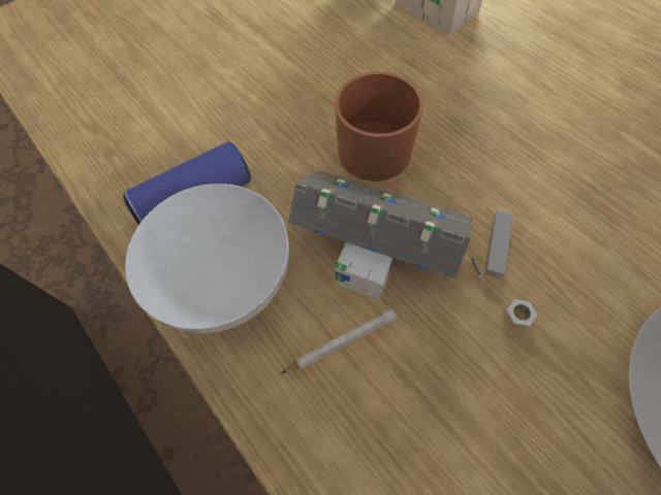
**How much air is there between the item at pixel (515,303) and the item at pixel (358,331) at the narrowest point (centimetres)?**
10.9

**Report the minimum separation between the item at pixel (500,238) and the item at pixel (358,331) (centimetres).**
10.8

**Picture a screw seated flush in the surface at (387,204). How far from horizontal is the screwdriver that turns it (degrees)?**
49

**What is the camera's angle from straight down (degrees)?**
28

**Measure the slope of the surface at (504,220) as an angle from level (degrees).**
0

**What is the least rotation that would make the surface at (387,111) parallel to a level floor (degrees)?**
88

